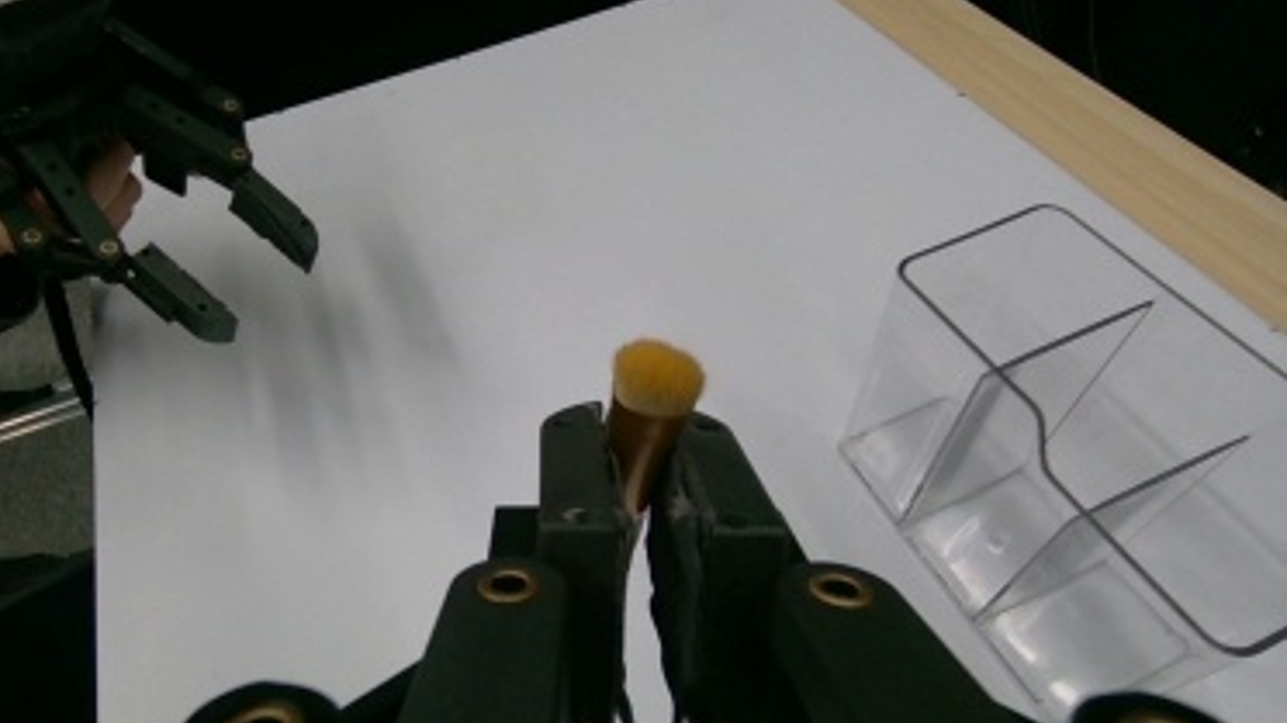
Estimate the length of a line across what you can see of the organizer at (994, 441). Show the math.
Real size: about 11.2 cm
Opposite edges: (938, 573), (1235, 335)
Size in pixels = sqrt((1235 - 938)^2 + (573 - 335)^2) = 381 px
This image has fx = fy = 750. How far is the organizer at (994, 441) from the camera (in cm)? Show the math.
Distance from the camera = focal length * real size / size in pixels = 750 * 11.2 / 381 = 22.0 cm
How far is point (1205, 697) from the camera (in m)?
0.240
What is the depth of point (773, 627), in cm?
7.1
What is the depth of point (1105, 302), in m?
0.231
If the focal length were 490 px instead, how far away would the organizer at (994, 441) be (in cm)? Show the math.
Distance from the camera = focal length * real size / size in pixels = 490 * 11.2 / 381 = 14.4 cm
